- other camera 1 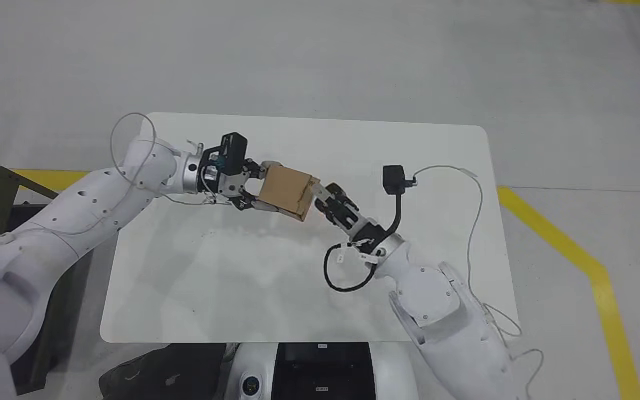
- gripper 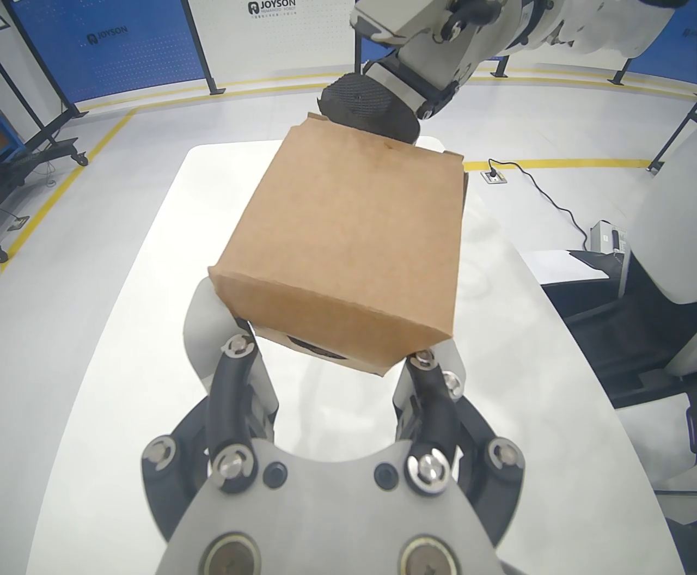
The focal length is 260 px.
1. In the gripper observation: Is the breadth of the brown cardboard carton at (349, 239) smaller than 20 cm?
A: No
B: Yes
B
